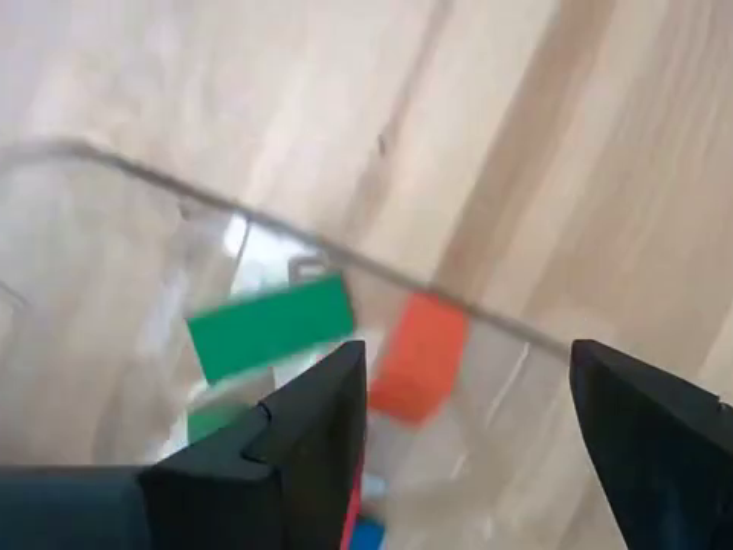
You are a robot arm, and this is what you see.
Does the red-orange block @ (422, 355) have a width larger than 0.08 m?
No
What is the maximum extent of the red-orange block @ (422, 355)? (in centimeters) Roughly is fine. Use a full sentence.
At full length, the red-orange block @ (422, 355) measures close to 6 cm.
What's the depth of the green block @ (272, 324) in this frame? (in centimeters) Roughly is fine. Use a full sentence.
The range from the camera to the green block @ (272, 324) is 21 cm.
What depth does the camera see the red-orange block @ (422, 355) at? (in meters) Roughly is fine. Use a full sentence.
The camera sees the red-orange block @ (422, 355) at a depth of 0.21 m.
